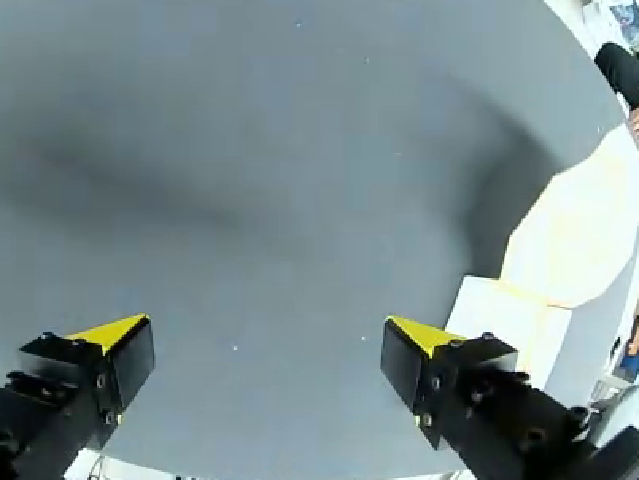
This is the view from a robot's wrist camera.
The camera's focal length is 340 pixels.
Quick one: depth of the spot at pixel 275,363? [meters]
Approximately 0.251 meters.
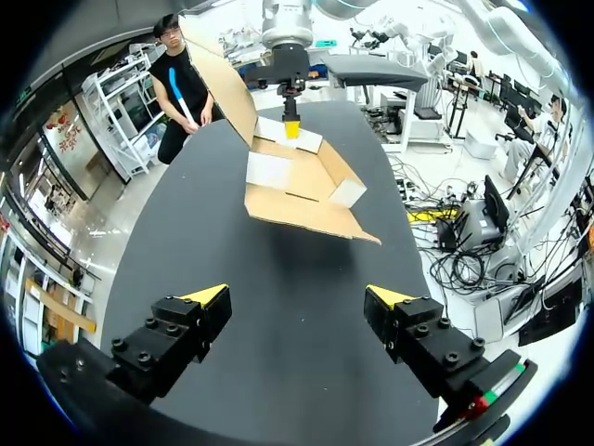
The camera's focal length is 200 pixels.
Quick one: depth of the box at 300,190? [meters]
Approximately 0.240 meters.
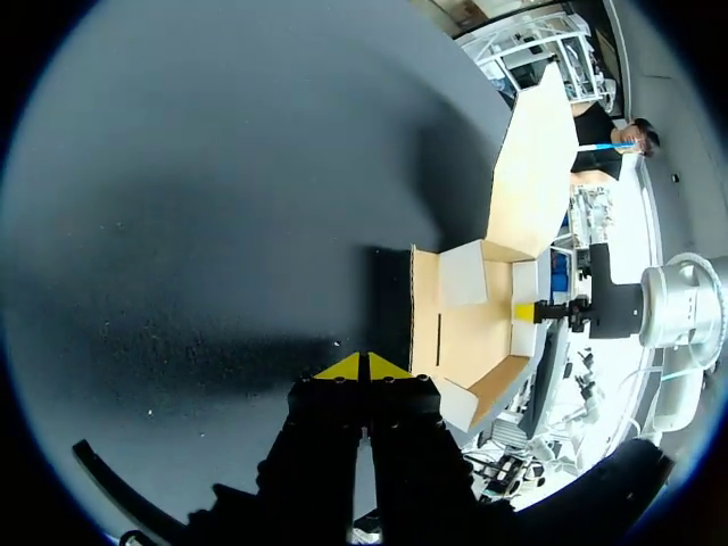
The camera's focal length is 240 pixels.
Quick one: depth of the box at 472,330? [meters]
Approximately 0.210 meters.
